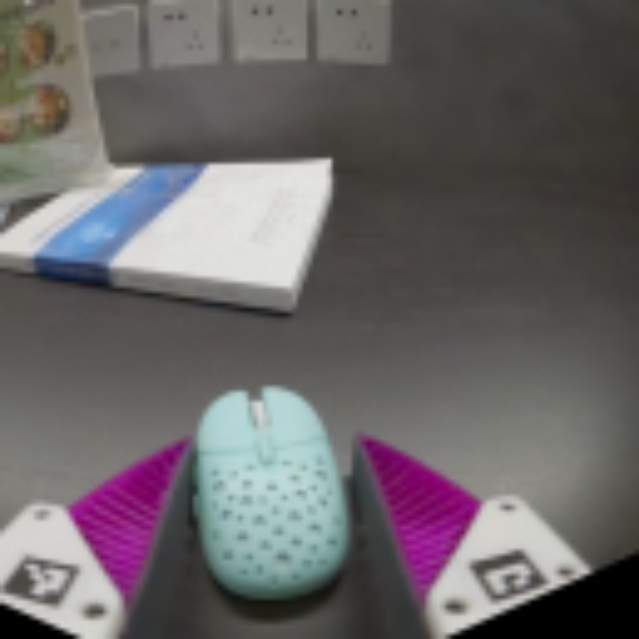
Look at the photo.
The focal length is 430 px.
1. Find the depth of point <507, 141>.
0.532 m
2. So how far away from us is point <96, 314> in this picture?
0.283 m
3. Distance of point <621, 369> from the lens?
0.253 m
4. Which is nearer to the camera, would you say: point <81, 81> or point <170, 314>?
point <170, 314>
